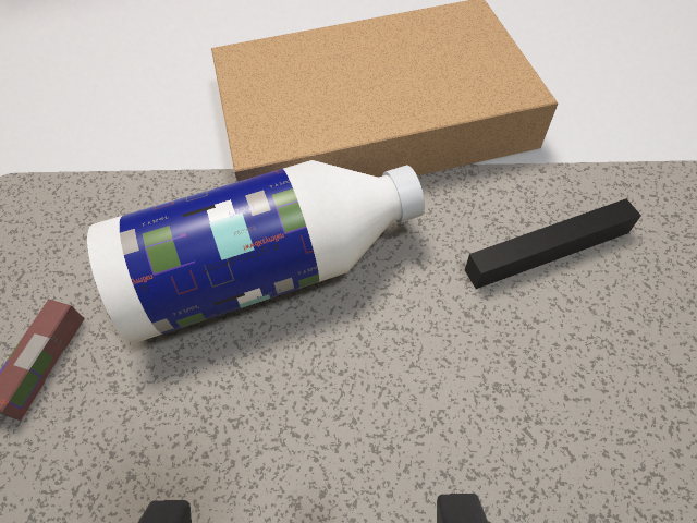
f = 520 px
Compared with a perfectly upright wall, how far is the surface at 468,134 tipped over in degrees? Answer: about 0°
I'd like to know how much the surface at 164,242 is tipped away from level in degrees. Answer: about 16°
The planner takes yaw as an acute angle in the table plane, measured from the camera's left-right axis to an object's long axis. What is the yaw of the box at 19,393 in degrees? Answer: about 73°
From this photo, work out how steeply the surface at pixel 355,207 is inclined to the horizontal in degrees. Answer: about 45°
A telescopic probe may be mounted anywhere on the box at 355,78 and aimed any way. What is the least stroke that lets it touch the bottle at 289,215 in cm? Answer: about 0.9 centimeters
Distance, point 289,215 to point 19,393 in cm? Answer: about 16.1 centimeters
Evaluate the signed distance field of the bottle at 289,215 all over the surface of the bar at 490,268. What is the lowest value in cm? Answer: about 3.4 centimeters
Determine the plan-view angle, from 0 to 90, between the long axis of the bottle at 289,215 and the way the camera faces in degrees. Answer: about 73°
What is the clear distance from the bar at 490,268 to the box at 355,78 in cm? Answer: about 6.6 centimeters
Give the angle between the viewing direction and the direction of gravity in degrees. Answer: about 32°
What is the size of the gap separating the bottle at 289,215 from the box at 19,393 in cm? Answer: about 3.0 centimeters
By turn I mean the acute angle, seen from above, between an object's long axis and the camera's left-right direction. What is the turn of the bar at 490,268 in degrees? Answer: about 21°
